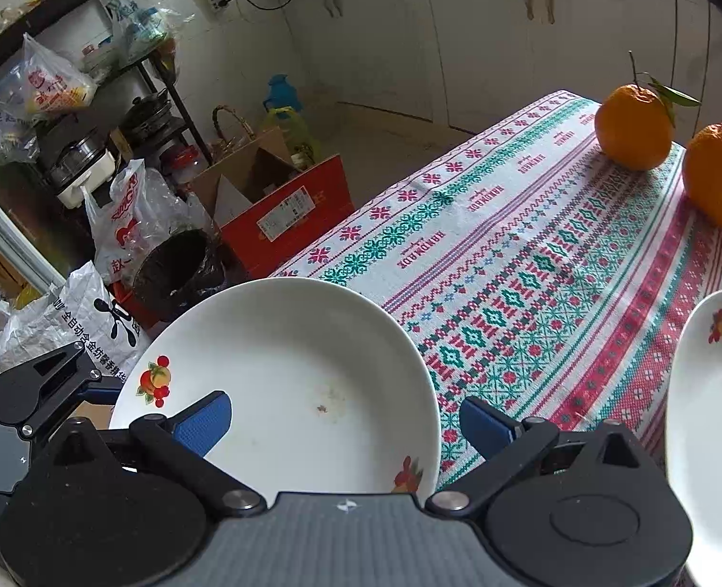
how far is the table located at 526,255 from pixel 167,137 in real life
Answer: About 132.8 cm.
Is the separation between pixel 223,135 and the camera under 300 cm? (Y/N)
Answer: Y.
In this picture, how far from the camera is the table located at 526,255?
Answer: It's 21.3 cm away.
